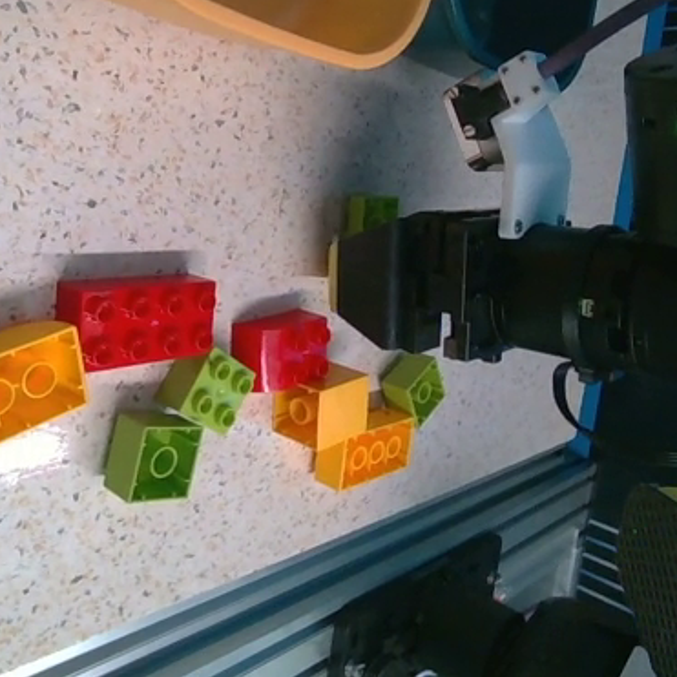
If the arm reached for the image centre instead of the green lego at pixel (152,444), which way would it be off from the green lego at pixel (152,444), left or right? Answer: right
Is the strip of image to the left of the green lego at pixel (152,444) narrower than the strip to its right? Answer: yes
